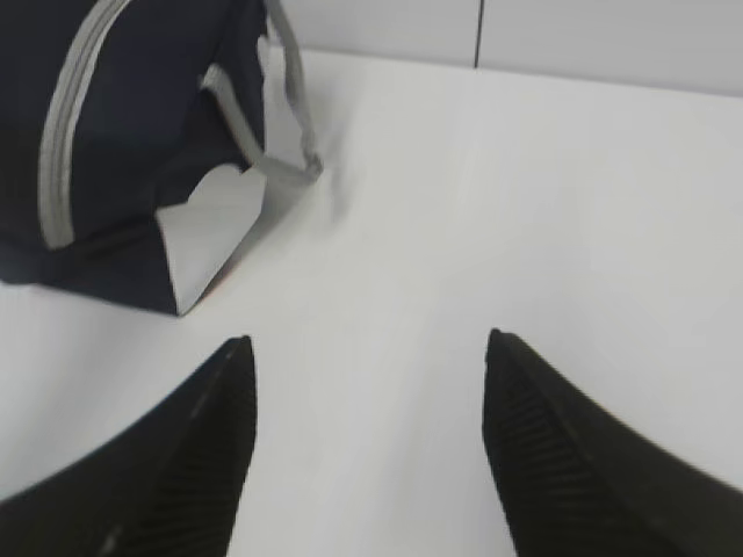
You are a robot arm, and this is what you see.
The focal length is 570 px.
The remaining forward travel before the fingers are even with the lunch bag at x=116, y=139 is 0.191m.
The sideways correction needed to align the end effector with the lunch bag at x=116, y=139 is 0.123m to the left.
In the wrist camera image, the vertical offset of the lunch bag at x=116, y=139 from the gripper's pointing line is 0.007m up.
